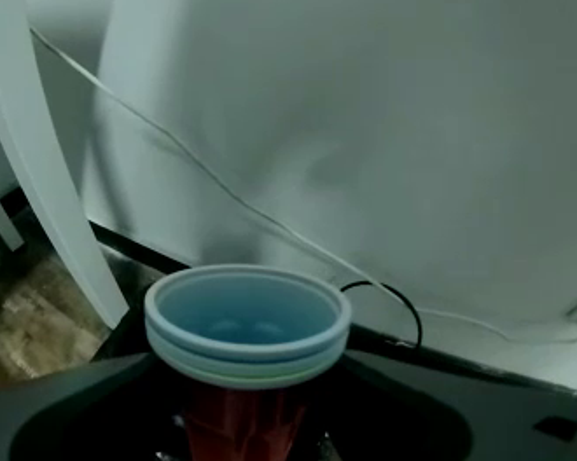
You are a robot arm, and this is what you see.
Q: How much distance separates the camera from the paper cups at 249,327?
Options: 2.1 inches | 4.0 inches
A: 4.0 inches
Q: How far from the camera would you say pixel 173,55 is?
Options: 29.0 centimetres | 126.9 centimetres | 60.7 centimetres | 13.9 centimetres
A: 29.0 centimetres
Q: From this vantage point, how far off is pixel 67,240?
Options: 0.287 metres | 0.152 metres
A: 0.287 metres
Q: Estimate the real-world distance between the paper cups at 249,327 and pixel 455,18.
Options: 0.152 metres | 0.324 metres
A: 0.324 metres
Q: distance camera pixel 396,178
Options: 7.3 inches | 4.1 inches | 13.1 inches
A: 13.1 inches
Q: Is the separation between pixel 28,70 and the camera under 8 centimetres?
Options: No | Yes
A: No
